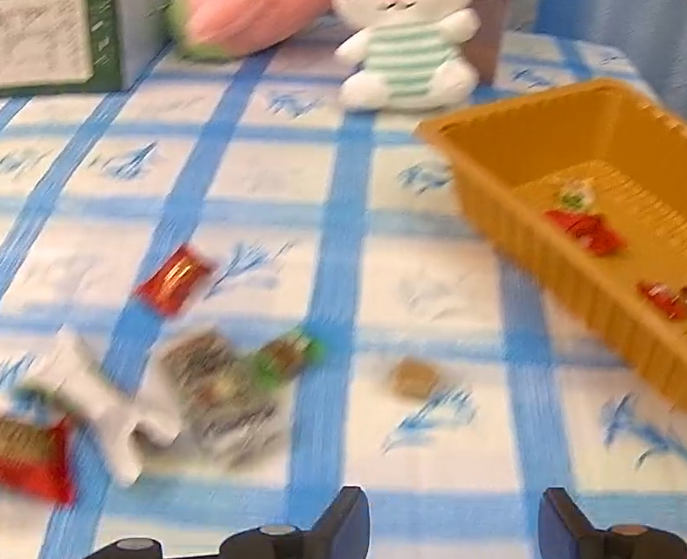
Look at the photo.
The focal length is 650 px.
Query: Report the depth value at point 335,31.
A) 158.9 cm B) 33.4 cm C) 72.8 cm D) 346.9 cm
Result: C
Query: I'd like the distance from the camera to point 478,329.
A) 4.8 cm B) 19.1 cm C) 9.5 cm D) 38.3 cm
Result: D
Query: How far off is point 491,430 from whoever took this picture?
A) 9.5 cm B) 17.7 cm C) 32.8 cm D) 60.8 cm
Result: C
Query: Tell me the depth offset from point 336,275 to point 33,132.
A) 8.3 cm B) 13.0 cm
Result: B
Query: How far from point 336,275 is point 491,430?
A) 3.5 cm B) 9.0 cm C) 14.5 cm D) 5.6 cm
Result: C
